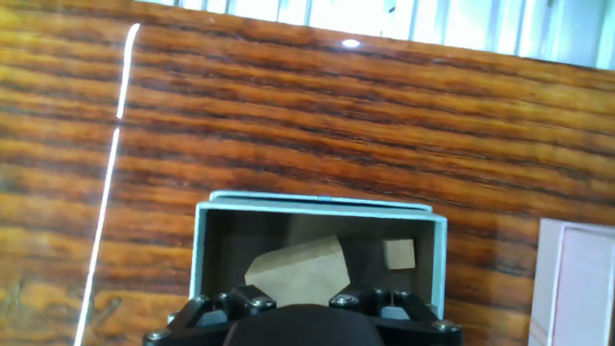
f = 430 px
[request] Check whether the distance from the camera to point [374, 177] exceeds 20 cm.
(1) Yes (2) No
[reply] 1
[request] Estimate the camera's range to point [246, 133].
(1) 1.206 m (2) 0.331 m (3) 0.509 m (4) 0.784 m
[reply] 2
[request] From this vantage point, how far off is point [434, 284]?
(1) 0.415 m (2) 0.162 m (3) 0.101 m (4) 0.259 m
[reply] 4
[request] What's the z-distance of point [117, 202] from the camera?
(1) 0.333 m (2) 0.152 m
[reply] 1
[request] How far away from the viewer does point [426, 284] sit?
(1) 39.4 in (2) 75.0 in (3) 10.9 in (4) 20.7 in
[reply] 3
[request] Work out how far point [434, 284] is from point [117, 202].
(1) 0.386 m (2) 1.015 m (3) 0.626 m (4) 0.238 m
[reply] 4
